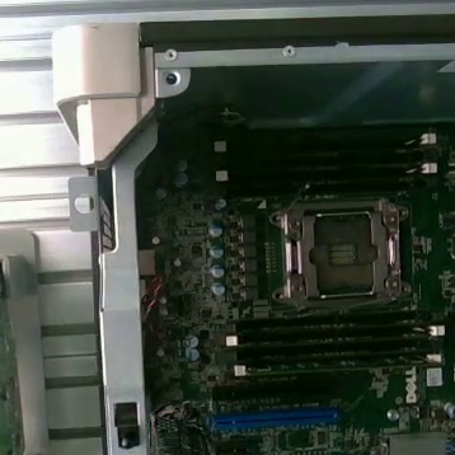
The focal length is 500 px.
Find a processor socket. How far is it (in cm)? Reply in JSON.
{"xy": [342, 245], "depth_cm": 36.0}
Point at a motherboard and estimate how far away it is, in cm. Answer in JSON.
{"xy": [334, 275], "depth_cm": 36.0}
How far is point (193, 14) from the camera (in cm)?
36.9
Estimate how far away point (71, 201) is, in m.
0.22
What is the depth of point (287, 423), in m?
0.36
